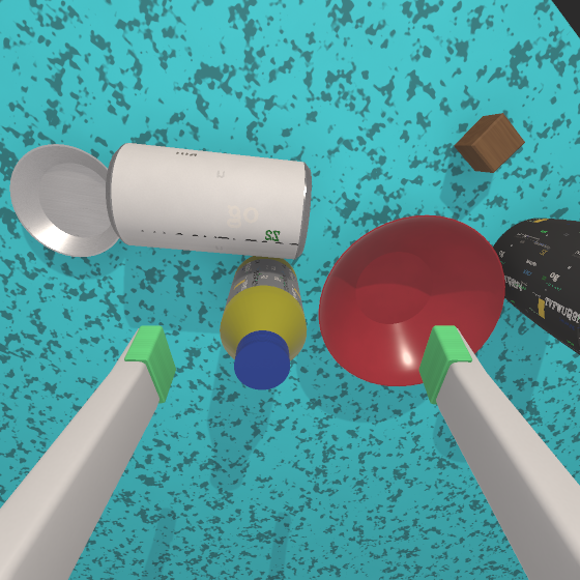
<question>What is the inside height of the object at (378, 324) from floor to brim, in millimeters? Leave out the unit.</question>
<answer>41</answer>
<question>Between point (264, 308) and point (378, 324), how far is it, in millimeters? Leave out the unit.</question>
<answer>146</answer>
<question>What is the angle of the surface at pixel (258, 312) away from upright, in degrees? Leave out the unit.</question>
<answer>31</answer>
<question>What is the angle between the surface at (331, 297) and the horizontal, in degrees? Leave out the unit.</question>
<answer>49</answer>
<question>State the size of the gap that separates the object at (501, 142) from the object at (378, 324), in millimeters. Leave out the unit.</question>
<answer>44</answer>
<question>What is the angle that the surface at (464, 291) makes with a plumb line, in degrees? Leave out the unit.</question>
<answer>45</answer>
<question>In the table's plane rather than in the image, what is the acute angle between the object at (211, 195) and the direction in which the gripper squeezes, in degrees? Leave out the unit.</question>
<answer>6</answer>
